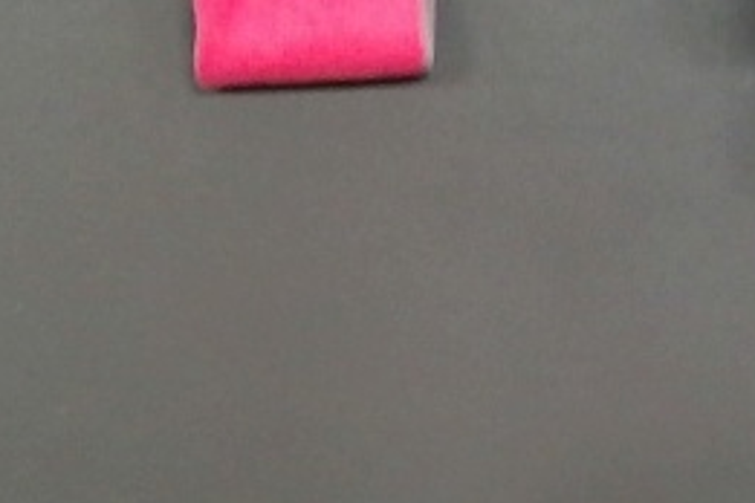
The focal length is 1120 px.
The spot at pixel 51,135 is 0.0 centimeters above the table.
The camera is 60.5 centimeters above the table.
